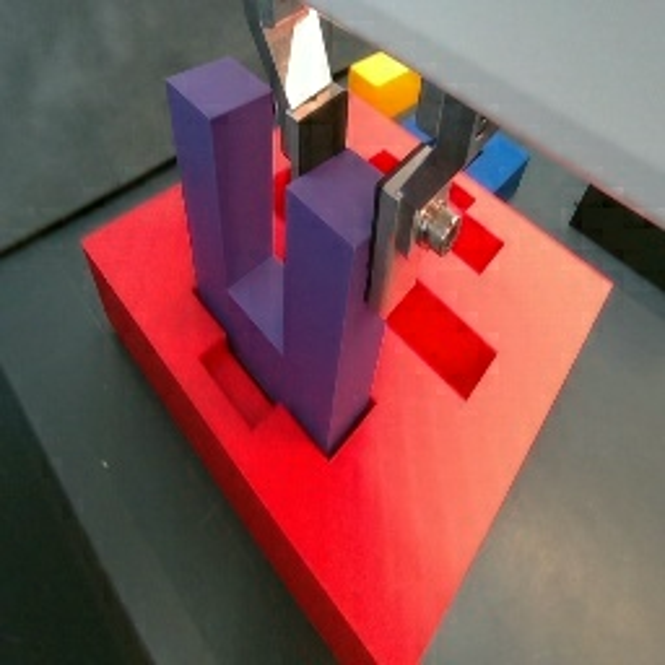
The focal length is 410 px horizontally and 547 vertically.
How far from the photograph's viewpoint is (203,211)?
179 millimetres

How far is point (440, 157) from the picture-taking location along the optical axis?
106mm

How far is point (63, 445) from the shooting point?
0.224 m

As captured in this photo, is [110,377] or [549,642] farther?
[110,377]

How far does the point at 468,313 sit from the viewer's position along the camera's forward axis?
9.09 inches

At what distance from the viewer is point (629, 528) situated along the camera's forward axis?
0.234 meters

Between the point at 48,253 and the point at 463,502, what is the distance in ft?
0.998

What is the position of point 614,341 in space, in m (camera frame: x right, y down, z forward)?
(0.221, 0.004, 0.307)

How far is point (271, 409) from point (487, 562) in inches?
5.16

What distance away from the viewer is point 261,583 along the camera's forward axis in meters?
0.200

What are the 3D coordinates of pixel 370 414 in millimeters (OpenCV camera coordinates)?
(22, 28, 193)

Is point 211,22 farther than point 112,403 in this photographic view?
Yes

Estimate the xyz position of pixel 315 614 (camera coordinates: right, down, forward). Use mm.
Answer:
(-4, 93, 179)

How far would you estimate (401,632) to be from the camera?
0.487 feet

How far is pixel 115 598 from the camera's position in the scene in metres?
0.189

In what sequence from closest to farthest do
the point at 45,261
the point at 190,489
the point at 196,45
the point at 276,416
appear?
the point at 276,416
the point at 190,489
the point at 45,261
the point at 196,45

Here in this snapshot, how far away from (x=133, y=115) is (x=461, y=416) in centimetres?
31.1

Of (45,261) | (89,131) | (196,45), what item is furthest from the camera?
(196,45)

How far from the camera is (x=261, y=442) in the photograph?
0.180 meters

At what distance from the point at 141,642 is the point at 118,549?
3.7cm

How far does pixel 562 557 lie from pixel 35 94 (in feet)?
1.361

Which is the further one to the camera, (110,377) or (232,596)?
(110,377)

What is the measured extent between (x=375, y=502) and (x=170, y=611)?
10.6cm
